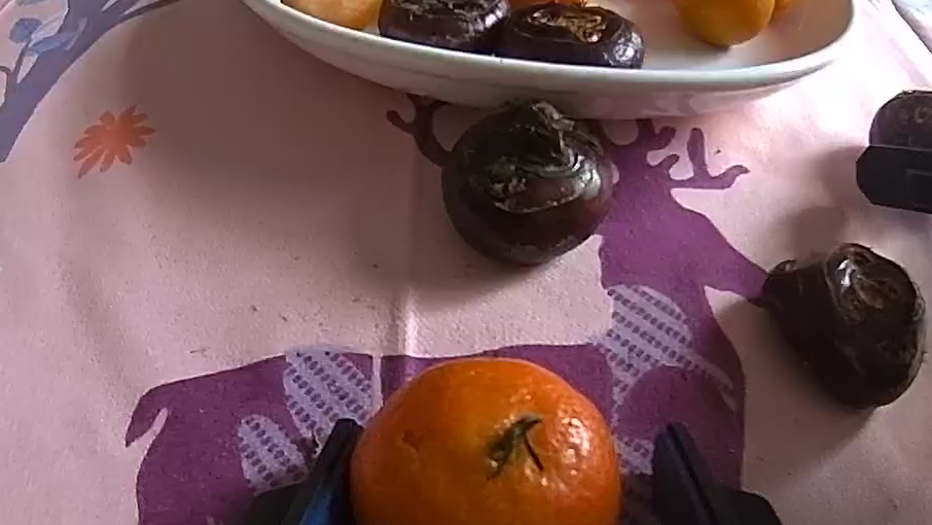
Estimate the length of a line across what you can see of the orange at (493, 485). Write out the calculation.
Real span ~ 4.5 cm
Endpoints: (350, 485), (622, 485)
Apparent span = 622 - 350 = 272 px
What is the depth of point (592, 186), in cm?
14.9
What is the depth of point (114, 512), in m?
0.110
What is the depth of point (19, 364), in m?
0.128
